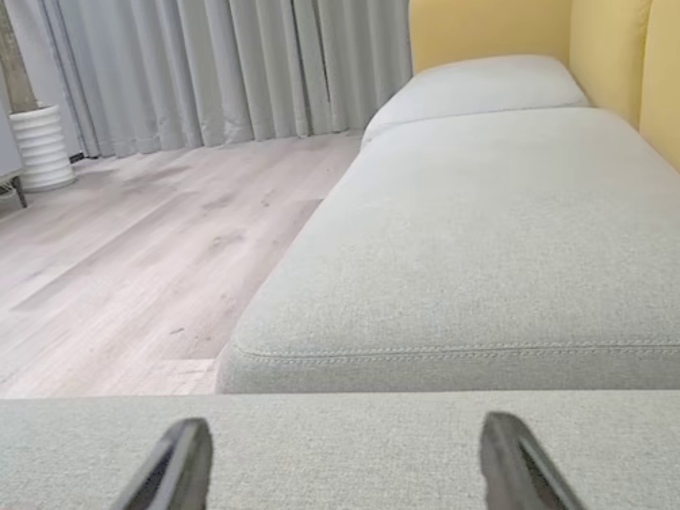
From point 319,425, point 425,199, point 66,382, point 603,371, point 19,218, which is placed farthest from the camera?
point 19,218

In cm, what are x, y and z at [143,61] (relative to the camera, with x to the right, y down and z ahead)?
(-107.1, -103.5, 389.7)

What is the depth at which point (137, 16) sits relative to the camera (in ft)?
12.57

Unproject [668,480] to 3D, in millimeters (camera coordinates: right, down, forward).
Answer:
(168, 114, 324)

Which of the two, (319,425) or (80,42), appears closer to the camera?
(319,425)

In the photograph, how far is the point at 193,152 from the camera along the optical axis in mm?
3812

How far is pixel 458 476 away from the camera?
0.35 meters

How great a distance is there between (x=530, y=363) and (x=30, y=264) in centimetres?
206.2

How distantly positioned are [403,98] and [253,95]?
1890 mm

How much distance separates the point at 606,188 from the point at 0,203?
303.5 centimetres

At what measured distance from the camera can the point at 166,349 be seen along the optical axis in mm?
1470

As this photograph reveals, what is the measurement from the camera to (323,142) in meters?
3.53

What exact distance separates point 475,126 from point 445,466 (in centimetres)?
113.0

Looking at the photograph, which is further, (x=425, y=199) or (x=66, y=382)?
(x=66, y=382)

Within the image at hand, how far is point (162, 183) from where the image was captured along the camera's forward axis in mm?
3152

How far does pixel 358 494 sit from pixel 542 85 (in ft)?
5.94

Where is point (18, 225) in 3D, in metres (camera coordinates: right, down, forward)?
(-1.305, -0.116, 2.766)

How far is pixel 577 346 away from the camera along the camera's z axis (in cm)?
57.2

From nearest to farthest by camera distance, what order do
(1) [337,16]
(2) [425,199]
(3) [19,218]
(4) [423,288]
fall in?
(4) [423,288]
(2) [425,199]
(3) [19,218]
(1) [337,16]

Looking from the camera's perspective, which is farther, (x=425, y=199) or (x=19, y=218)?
(x=19, y=218)

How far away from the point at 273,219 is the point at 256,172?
817mm

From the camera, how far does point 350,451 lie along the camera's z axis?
386 millimetres

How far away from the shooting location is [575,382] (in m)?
0.57
